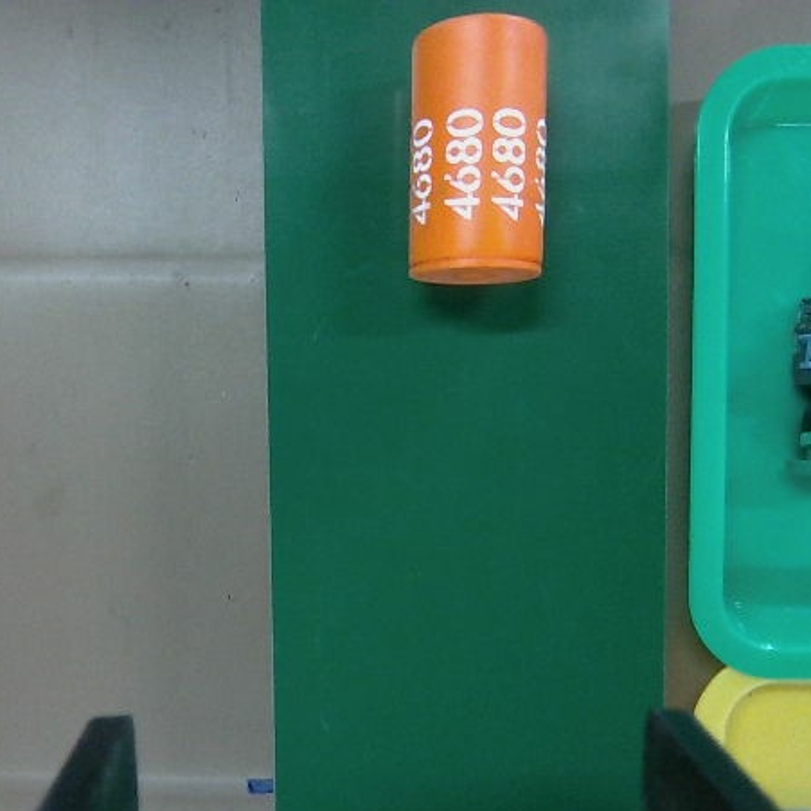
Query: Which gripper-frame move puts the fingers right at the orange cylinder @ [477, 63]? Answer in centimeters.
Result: Right by 3.7cm, up by 16.7cm and forward by 12.5cm.
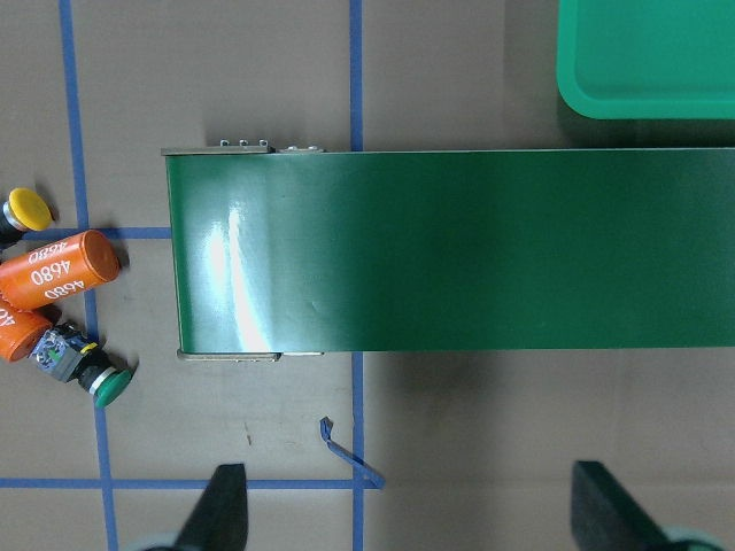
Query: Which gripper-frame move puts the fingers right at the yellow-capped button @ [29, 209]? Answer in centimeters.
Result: Left by 29.9cm, up by 8.4cm and forward by 29.4cm.
